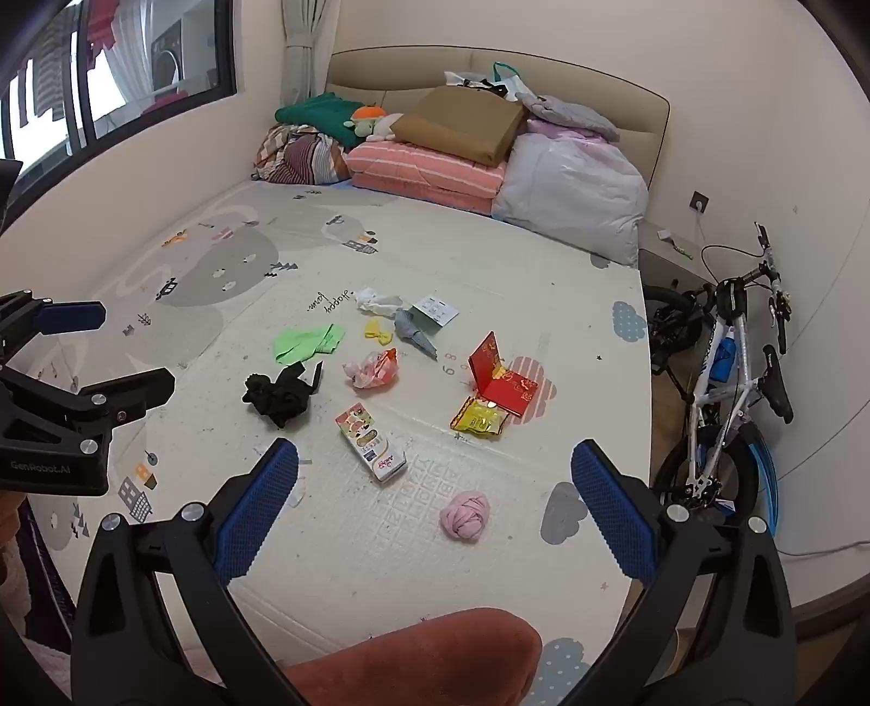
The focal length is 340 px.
The real-world width of the crumpled pink wrapper is close to 6 cm.
The distance between the lens and the red box is 61 cm.
Of the crumpled pink wrapper and the flattened milk carton, the more distant from the viewpoint is the crumpled pink wrapper.
Relative to the camera, the pink rolled sock sits at a depth of 40 cm.
The yellow snack packet is at a depth of 53 cm.
